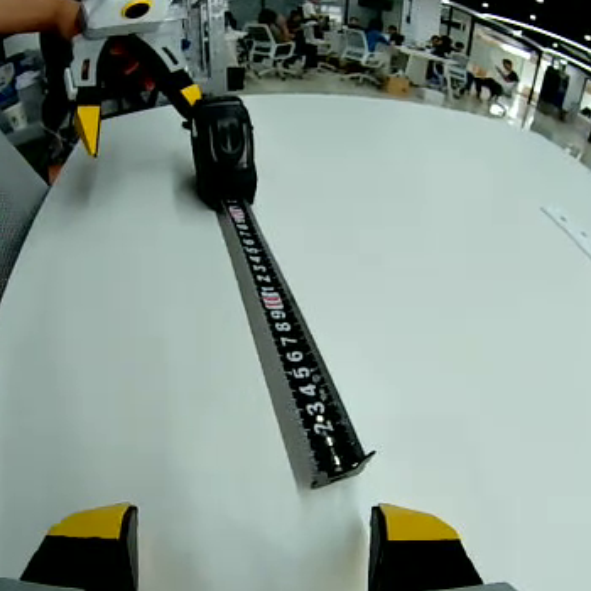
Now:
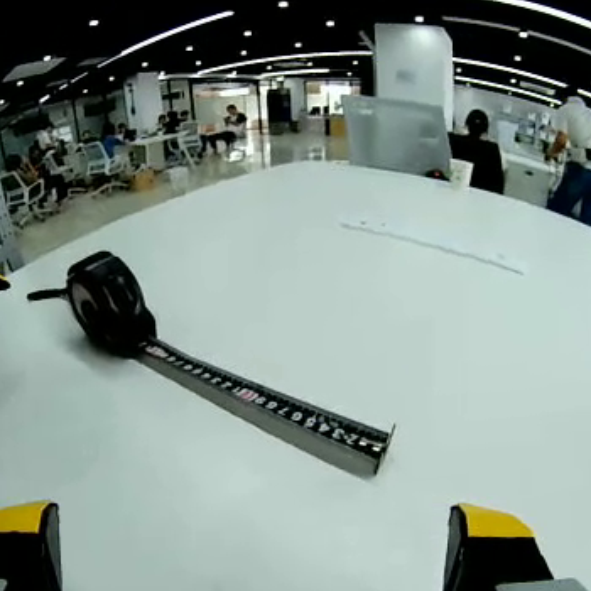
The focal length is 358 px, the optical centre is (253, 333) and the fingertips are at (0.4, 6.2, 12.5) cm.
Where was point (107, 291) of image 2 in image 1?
[211, 132]
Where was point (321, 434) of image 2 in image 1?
[298, 398]
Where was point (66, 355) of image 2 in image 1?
[168, 182]
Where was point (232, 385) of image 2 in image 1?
[268, 283]
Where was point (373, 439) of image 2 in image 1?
[343, 449]
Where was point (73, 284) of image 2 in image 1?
[191, 117]
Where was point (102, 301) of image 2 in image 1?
[205, 142]
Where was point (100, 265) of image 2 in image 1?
[220, 110]
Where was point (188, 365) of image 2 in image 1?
[251, 240]
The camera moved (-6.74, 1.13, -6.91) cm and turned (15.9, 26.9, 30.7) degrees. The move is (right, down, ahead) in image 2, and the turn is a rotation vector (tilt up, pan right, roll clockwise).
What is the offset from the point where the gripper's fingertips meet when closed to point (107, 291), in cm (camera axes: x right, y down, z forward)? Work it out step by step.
Match in image 1: (211, 132)
Lens distortion: significant, but it mostly cancels in the depth
With the camera's turn undone = (211, 132) rotated by (-15.9, -26.9, -30.7) degrees = (-54, 315)
Shift in x = -54 − 107 = -161 px
Pixels from centre = -54 − 253 = -307 px
Depth = (focal length × move right − pixels from centre × move ahead) ÷ shift = (358 × (-6.74) − (-307) × (-6.91)) ÷ (-161) = (-2412.92 − 2121.37) ÷ (-161) = -4534.29 ÷ (-161) = 28.2 cm
Right of the camera ≈ -12.3 cm
Down from the camera ≈ -3.5 cm
From the fingertips = (right, down, depth) − fingertips = (-12.3, -3.5, 28.2) − (0.4, 6.2, 12.5) = (-12.7, -9.7, 15.7) cm
Is that point where the fingertips would close? no
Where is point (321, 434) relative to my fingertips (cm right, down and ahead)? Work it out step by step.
Match in image 1: (298, 398)
Lens distortion: small
With the camera's turn undone = (298, 398) rotated by (-15.9, -26.9, -30.7) degrees = (189, 520)
Shift in x = 189 − 321 = -132 px
Pixels from centre = 189 − 253 = -64 px
Depth = (focal length × move right − pixels from centre × move ahead) ÷ shift = (358 × (-6.74) − (-64) × (-6.91)) ÷ (-132) = (-2412.92 − 442.24) ÷ (-132) = -2855.16 ÷ (-132) = 21.6 cm
Right of the camera ≈ 4.3 cm
Down from the camera ≈ 6.4 cm
From the fingertips = (right, down, depth) − fingertips = (4.3, 6.4, 21.6) − (0.4, 6.2, 12.5) = (3.9, 0.2, 9.1) cm
Is that point where the fingertips would close? no
